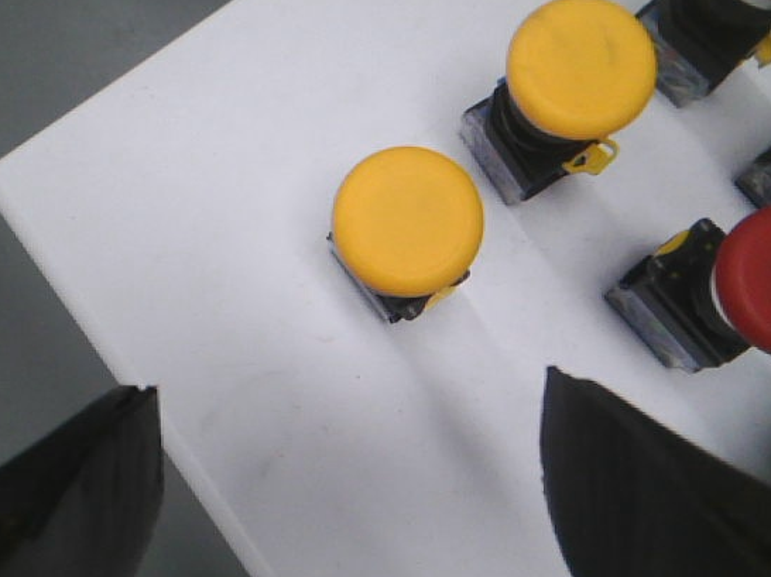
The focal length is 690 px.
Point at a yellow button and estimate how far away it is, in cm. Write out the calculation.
Location: (407, 208)
Edges: (332, 222), (482, 222)
Span in pixels = 482 - 332 = 150 px
Actual span ~ 3.7 cm
Distance from the camera = focal length * actual span / span in pixels = 690 * 3.7 / 150 = 17.0 cm
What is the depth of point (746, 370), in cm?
23.9
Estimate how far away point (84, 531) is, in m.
0.083
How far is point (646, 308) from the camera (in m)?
0.219
